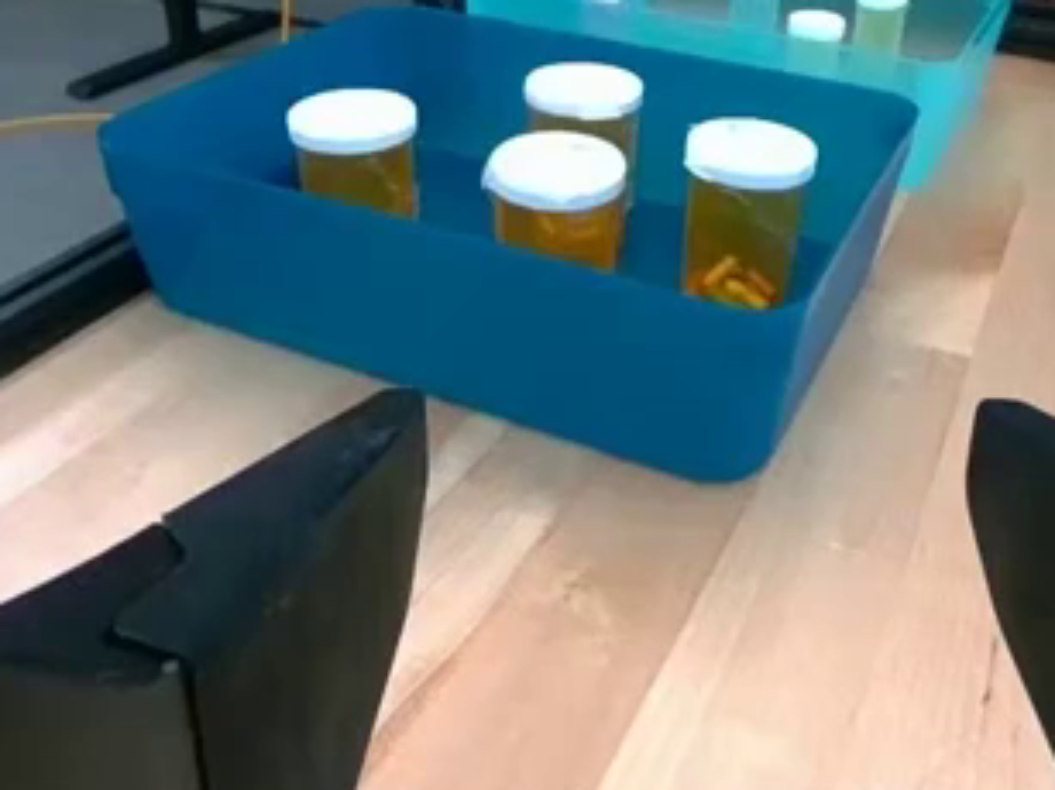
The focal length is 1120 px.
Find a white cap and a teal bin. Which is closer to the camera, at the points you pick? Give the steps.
White cap: at (747, 156), depth ~ 37.9 cm
Teal bin: at (929, 73), depth ~ 47.8 cm
Depths: 37.9 < 47.8
Answer: white cap
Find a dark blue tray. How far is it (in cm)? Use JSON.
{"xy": [654, 372], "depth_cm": 31.8}
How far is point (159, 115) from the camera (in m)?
0.400
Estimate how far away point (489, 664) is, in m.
0.275
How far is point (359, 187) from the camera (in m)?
0.390
